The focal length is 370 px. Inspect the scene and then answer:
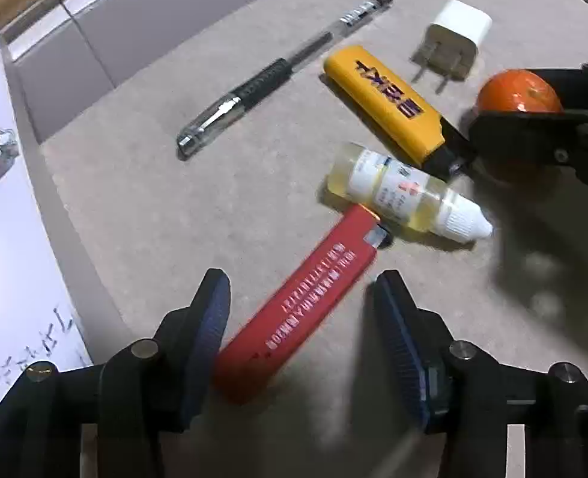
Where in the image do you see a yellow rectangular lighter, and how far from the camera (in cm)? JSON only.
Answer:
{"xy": [387, 96], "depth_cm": 14.2}

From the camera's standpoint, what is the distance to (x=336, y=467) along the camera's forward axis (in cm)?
10.9

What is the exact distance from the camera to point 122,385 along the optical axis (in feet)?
0.219

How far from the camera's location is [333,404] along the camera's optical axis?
117mm

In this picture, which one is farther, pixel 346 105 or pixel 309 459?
pixel 346 105

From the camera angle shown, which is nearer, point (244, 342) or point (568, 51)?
point (244, 342)

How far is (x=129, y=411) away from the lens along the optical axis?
61mm

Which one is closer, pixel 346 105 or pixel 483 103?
pixel 483 103

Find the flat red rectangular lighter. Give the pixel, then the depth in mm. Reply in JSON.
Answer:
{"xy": [298, 309], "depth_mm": 117}

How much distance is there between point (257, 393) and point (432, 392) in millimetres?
71

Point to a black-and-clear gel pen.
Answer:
[281, 79]

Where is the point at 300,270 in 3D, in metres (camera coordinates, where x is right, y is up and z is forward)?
(0.002, -0.010, 0.122)

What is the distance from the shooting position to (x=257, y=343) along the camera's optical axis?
0.114 metres

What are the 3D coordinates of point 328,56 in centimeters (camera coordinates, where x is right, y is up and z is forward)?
(1.7, 9.1, 16.9)

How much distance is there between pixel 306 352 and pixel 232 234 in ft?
0.172

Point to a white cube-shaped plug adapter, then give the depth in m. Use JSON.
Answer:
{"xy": [454, 45], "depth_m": 0.144}

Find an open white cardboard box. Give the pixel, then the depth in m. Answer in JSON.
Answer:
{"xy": [23, 279], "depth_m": 0.140}

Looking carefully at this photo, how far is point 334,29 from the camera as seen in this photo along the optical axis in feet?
0.561

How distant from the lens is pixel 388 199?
0.125 m

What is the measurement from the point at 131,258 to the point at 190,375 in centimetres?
8.3

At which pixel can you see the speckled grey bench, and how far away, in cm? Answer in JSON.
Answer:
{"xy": [197, 183], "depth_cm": 15.1}

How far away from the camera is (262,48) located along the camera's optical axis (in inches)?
6.94

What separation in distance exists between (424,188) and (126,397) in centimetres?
10.9
